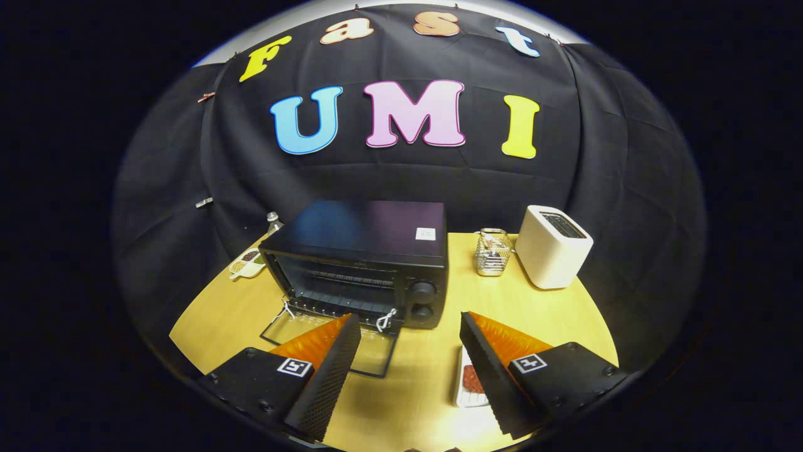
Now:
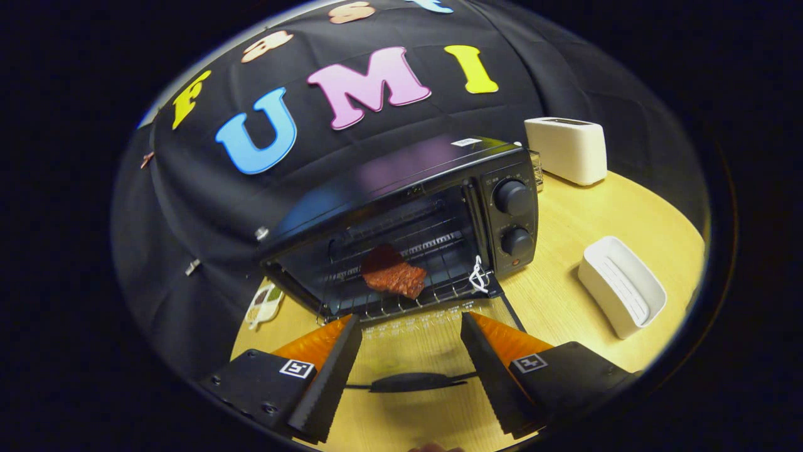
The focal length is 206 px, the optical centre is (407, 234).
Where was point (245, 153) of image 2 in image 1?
[289, 133]
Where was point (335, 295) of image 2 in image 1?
[303, 284]
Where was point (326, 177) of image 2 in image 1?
[344, 182]
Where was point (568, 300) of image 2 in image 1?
[438, 359]
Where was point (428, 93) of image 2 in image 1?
[461, 141]
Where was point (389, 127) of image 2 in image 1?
[414, 161]
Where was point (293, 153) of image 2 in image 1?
[326, 151]
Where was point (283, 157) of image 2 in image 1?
[317, 150]
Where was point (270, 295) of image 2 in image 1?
[258, 258]
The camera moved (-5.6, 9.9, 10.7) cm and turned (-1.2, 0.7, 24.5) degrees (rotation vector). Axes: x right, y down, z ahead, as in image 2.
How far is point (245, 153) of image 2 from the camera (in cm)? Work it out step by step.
Match in image 1: (289, 133)
Lens distortion: too large to triangulate
Estimated depth ≈ 49.4 cm
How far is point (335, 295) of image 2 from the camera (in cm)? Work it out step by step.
Match in image 1: (303, 284)
Lens distortion: too large to triangulate
Estimated depth ≈ 28.6 cm
